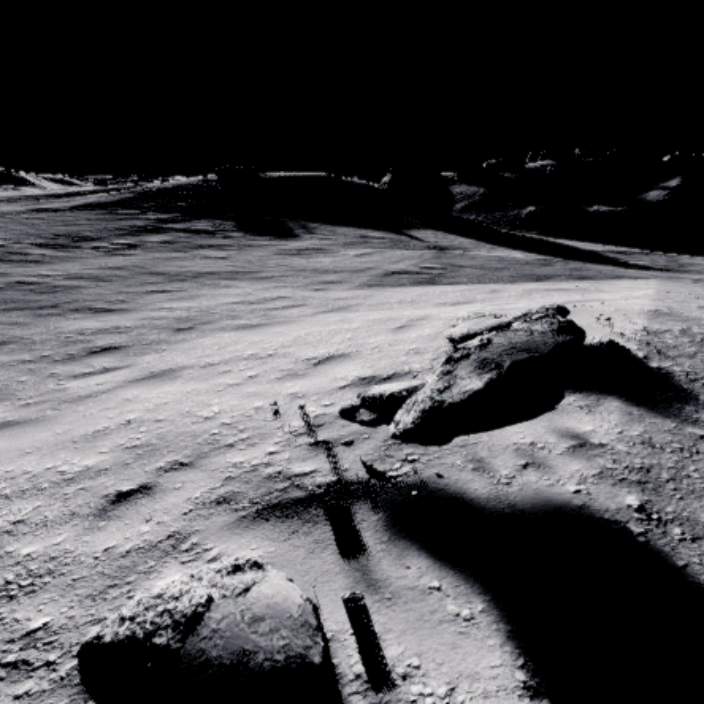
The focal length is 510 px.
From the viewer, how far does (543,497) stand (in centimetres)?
266

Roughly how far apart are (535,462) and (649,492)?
1.98 ft

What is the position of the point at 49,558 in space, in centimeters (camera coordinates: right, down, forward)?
(-169, 116, 277)

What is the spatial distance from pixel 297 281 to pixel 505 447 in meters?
10.6

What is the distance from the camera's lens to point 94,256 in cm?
1660

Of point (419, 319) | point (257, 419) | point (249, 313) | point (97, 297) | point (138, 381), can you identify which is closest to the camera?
point (257, 419)

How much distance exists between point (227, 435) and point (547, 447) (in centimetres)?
240

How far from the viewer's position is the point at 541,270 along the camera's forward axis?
14.7m

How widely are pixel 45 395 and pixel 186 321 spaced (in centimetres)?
351

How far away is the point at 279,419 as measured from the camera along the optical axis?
4.19 m

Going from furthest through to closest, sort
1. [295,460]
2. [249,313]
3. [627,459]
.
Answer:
[249,313], [295,460], [627,459]

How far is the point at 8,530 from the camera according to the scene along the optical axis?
3.13m

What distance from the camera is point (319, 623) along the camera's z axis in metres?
1.91

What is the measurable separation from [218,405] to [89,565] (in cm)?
216

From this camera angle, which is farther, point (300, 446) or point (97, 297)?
point (97, 297)

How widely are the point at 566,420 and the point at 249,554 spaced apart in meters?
2.25

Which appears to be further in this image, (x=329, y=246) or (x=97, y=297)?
(x=329, y=246)

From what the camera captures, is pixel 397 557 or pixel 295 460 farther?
pixel 295 460

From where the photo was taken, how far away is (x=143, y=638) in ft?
6.50

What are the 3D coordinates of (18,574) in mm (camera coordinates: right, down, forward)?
(-1809, 1211, 2677)

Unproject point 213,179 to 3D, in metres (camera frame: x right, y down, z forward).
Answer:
(-8.24, -10.10, 30.86)

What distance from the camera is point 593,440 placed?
10.3 ft

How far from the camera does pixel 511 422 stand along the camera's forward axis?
2491mm
